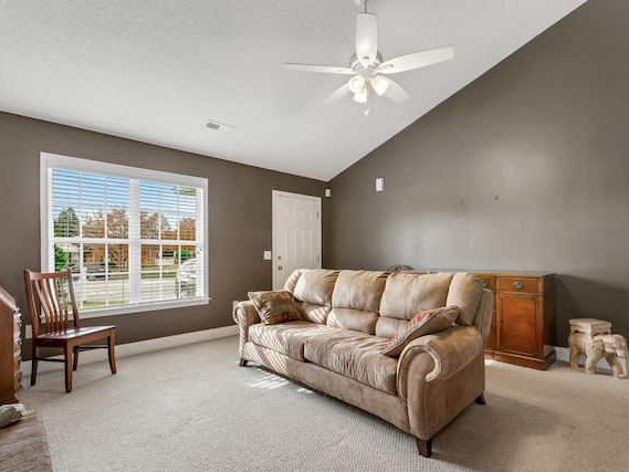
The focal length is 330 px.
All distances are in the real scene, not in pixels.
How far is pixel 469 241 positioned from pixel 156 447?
152 inches

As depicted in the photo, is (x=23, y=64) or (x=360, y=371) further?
(x=23, y=64)

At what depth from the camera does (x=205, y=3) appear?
242 centimetres

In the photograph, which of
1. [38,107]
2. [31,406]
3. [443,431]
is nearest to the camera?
[443,431]

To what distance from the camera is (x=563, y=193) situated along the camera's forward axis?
3.53 meters

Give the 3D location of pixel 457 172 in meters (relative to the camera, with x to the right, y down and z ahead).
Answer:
(1.88, -0.83, 4.32)

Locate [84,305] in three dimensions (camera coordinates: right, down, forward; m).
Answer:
(-2.49, 0.75, 3.56)

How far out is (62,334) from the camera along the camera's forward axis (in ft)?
9.50

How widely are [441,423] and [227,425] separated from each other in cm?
140

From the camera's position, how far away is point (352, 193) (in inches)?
221

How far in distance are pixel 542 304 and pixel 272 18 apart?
359cm

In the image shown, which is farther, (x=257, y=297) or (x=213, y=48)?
(x=257, y=297)

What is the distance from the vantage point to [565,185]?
352 centimetres

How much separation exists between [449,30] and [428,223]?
2.32 m

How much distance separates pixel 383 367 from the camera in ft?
6.83

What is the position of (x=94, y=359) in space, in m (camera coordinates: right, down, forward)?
(-2.38, 1.34, 3.56)

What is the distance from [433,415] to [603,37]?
13.1 feet

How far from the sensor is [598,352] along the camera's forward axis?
118 inches

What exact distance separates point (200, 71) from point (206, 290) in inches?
106

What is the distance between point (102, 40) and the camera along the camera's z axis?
2.53 metres

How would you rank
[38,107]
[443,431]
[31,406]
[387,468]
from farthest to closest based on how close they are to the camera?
[38,107], [31,406], [443,431], [387,468]

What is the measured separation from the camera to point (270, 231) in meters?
5.15

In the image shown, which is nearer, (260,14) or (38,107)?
(260,14)
